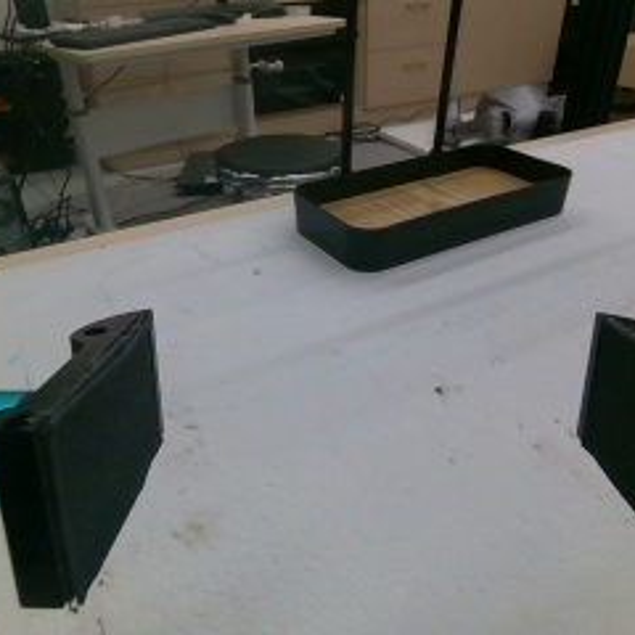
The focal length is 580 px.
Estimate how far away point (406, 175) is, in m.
0.47
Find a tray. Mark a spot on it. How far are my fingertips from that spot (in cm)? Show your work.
Where the fingertips would meet: pixel (364, 355), depth ≈ 11.4 cm
Tray: pixel (437, 218), depth ≈ 38.0 cm
Ahead = object depth - fingertip depth = 38.0 - 11.4 = 26.6 cm
Right of the fingertips ≈ 7.1 cm
Down from the fingertips ≈ -7.3 cm
Total distance = √(ahead² + right² + down²) = √(26.6² + 7.1² + (-7.3)²) = 28.5 cm
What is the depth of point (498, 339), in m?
0.31
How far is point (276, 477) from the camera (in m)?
0.23
